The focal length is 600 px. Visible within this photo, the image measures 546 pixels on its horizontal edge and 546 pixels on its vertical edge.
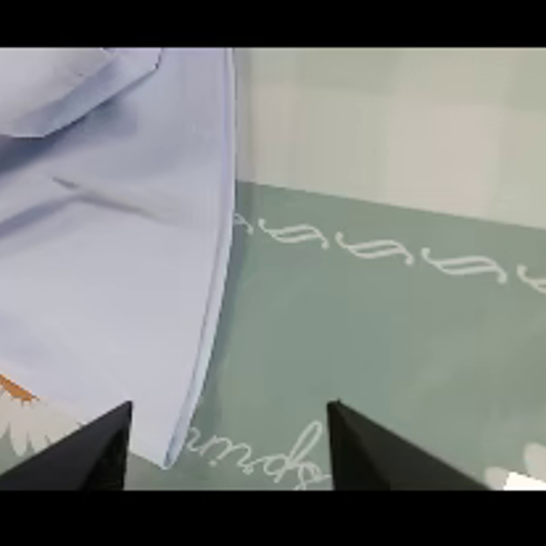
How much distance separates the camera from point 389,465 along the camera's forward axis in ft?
0.478

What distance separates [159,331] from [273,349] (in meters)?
0.059

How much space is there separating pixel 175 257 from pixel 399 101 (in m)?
0.119

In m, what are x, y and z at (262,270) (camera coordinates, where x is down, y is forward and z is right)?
(-0.001, 0.267, -0.005)

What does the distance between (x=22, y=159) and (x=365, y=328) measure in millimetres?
185

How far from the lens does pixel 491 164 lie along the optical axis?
0.734 ft

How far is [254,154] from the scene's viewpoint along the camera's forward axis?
253 mm

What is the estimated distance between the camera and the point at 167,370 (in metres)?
0.300

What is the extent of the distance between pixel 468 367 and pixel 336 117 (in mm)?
112

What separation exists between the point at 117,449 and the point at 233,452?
14.2 cm

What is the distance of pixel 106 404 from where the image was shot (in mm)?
322

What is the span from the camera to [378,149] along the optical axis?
0.236 meters

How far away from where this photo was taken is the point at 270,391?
0.284 metres

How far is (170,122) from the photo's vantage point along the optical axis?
263 millimetres

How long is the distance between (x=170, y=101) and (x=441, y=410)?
174 mm

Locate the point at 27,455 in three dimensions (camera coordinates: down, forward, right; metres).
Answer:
(0.111, 0.354, -0.149)

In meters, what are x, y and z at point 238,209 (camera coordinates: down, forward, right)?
(-0.027, 0.262, -0.015)

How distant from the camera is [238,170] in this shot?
257mm
